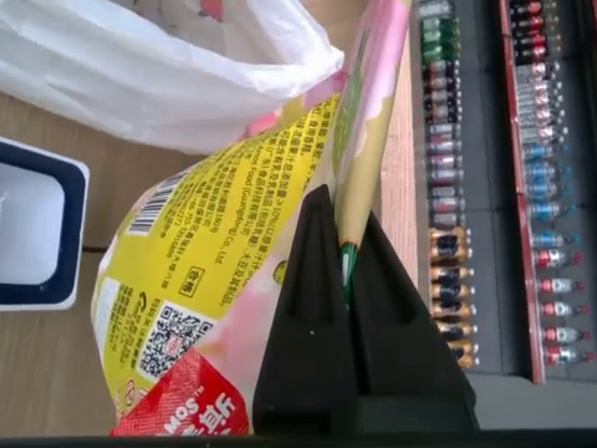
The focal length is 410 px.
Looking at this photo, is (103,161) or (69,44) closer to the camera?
(69,44)

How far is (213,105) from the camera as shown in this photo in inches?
11.93

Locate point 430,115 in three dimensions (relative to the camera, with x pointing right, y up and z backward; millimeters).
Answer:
(557, 458, -1731)

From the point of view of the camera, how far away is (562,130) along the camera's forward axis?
1599 millimetres

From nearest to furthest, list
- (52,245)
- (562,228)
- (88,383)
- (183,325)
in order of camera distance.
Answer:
(183,325) → (52,245) → (88,383) → (562,228)

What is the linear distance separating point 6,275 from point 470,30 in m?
1.990

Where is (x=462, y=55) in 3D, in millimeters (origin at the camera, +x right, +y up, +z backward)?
(704, 726, -1767)

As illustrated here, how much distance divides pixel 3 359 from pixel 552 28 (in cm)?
202.7

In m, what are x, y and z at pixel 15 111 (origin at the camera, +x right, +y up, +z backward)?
(-0.191, 0.076, -0.275)

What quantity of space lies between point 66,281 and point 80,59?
0.443 ft

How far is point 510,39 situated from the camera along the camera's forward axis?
1.686 metres

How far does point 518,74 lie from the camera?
1668 mm

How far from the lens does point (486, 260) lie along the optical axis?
5.432 feet

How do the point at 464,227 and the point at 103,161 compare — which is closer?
the point at 103,161

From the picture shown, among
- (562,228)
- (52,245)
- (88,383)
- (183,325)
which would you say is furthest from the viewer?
(562,228)

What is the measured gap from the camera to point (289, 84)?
1.065ft

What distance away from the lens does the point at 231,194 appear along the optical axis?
0.126 metres

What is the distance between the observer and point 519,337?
1.588 m

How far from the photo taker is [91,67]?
0.840 ft

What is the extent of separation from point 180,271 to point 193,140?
22.9cm

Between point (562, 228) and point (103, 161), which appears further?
point (562, 228)

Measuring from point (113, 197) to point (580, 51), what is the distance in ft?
6.228

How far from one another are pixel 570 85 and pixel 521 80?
0.173m
